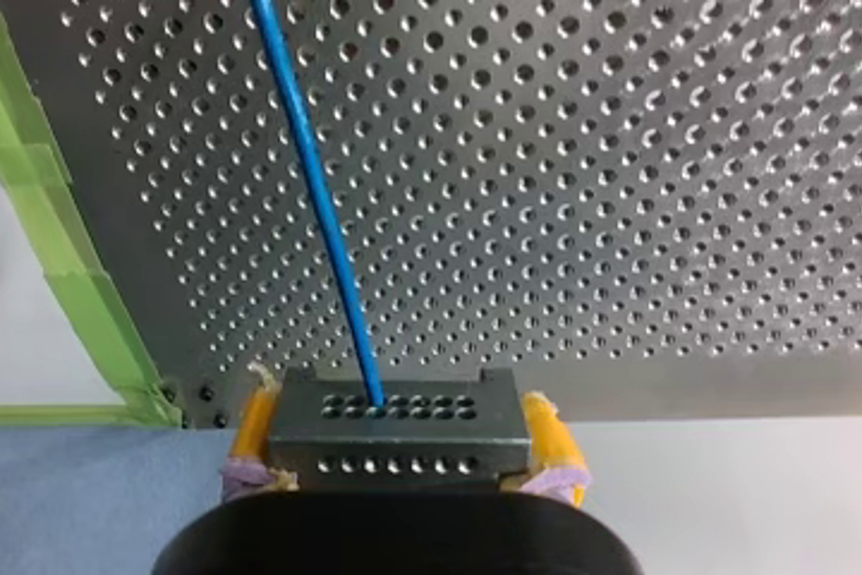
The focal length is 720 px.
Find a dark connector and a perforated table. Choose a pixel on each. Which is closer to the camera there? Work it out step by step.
Dark connector: pixel (396, 456), depth ≈ 11.2 cm
Perforated table: pixel (621, 180), depth ≈ 37.1 cm
Compare the depths: 11.2 < 37.1
Closer: dark connector
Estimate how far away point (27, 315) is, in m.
0.487
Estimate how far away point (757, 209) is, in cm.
37.5
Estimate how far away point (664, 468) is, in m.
0.558
